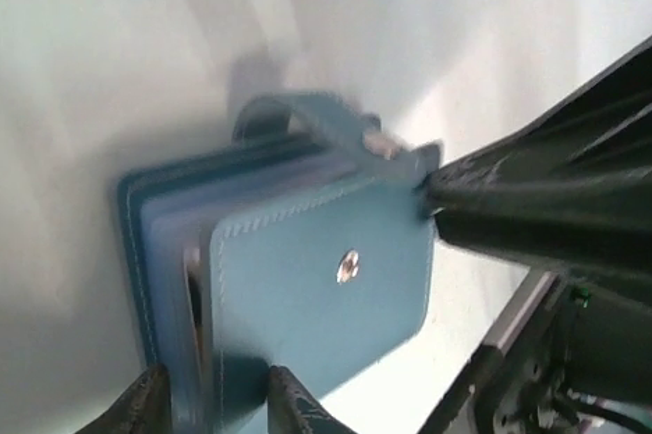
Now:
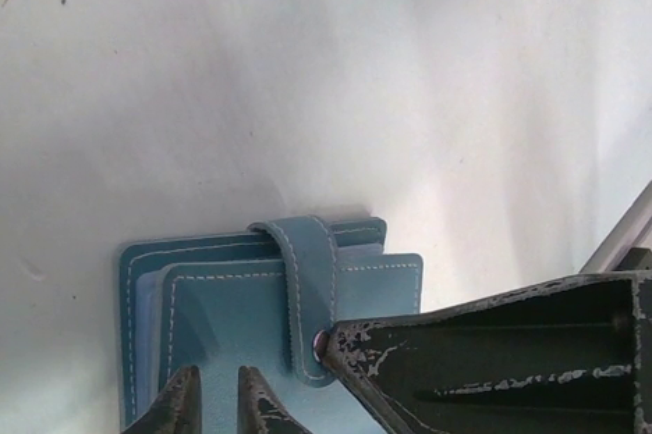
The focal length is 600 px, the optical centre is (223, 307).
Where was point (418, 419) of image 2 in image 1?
moved
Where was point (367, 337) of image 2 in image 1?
moved
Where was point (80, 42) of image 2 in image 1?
out of view
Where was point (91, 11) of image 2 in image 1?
out of view
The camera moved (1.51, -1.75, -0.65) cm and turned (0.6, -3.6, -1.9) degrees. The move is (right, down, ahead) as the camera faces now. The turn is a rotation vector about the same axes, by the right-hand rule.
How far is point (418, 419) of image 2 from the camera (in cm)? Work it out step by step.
In image 1: it moved, so can't triangulate
Estimated depth ~ 14.2 cm
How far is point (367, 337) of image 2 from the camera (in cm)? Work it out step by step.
In image 1: it moved, so can't triangulate
Estimated depth ~ 16.1 cm
